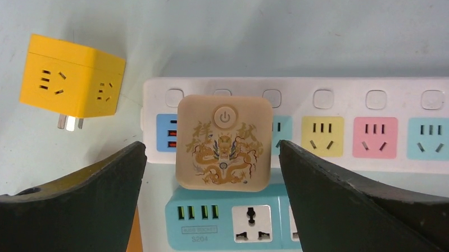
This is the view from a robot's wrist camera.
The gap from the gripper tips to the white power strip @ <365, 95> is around 13.9 centimeters.
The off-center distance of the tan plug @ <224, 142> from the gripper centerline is 0.7 centimeters to the right.
